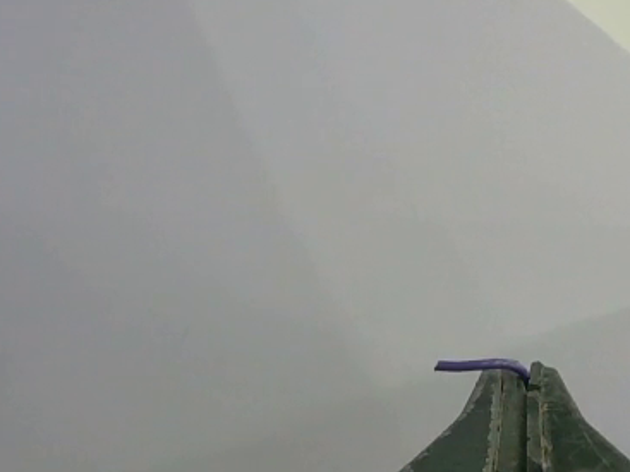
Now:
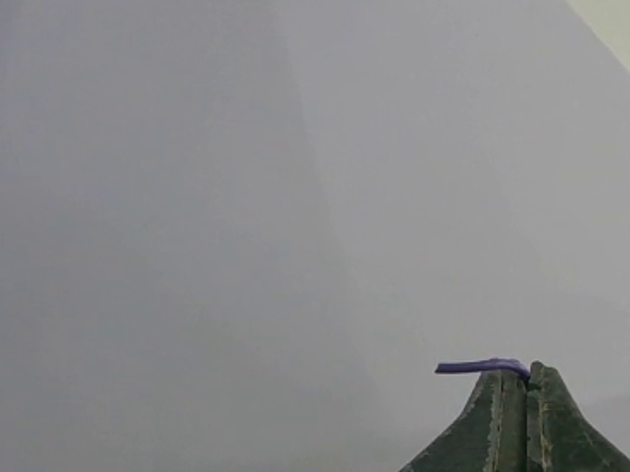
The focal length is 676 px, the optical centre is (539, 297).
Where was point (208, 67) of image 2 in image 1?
[124, 58]
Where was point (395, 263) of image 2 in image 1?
[354, 225]
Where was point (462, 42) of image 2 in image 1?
out of view
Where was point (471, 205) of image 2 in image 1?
[418, 155]
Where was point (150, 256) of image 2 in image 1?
[108, 258]
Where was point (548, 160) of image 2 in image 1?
[487, 98]
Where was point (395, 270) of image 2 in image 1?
[355, 232]
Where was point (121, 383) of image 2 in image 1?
[108, 386]
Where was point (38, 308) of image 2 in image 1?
[9, 327]
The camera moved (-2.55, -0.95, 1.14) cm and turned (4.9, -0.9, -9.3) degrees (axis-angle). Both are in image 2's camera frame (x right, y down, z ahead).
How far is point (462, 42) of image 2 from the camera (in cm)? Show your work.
Same point in image 1: out of view, so can't triangulate
Estimated depth ≈ 70.9 cm
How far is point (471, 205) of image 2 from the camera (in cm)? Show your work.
Same point in image 1: (418, 155)
Lens distortion: small
With the camera's turn undone = (418, 155) rotated by (-4.9, 0.9, 9.3) degrees = (450, 198)
Disparity in x = 450 - 471 = -21 px
Pixels from centre = 450 - 539 = -89 px
Depth = (focal length × move right - pixels from centre × move ahead) / disparity = (676 × (-2.55) - (-89) × 1.14) / (-21) = (-1723.8 - (-101.46)) / (-21) = -1622.34 / (-21) = 77.3 cm
